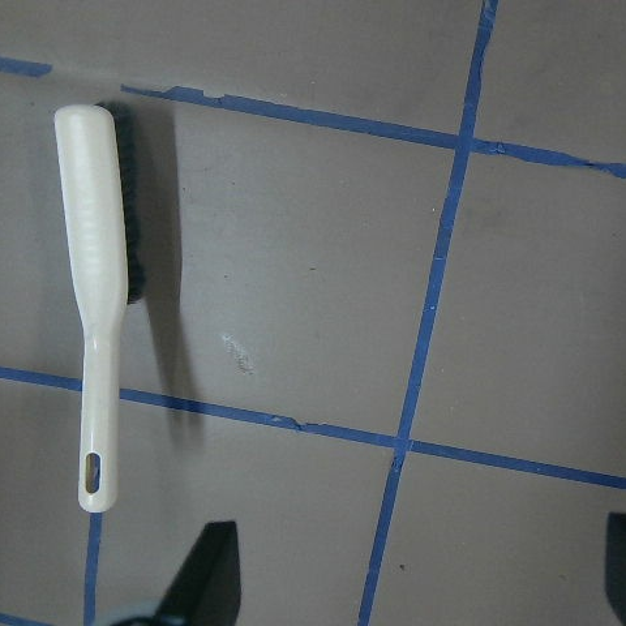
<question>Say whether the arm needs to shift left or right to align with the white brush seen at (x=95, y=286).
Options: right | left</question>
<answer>left</answer>
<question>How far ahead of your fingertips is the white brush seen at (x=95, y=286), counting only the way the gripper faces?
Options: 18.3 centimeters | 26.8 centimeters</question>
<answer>26.8 centimeters</answer>
